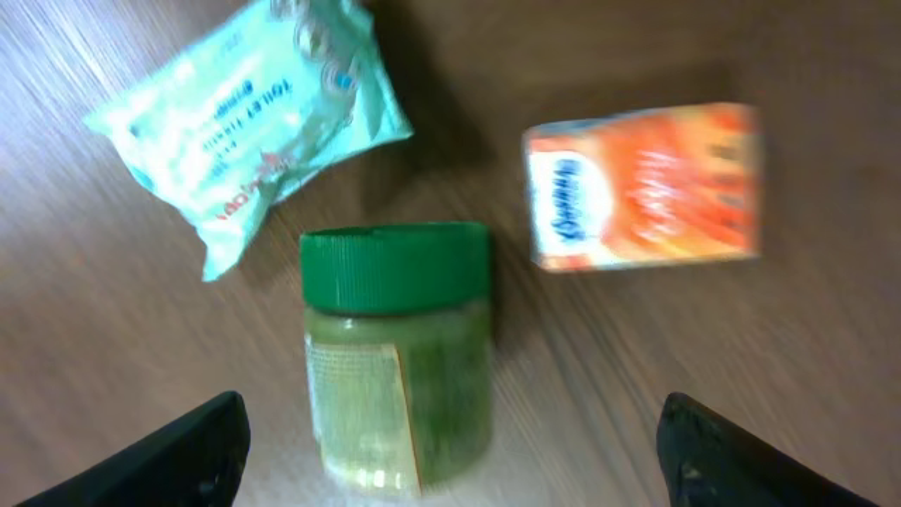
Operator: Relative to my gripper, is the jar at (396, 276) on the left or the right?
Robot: Left.
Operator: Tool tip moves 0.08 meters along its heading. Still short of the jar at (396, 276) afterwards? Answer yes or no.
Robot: No.
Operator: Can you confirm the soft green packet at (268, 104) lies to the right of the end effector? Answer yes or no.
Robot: No.
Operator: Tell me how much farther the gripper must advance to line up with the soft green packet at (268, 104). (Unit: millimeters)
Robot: 95 millimeters.
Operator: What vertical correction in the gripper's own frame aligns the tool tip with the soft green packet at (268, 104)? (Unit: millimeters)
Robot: Up 52 millimeters.
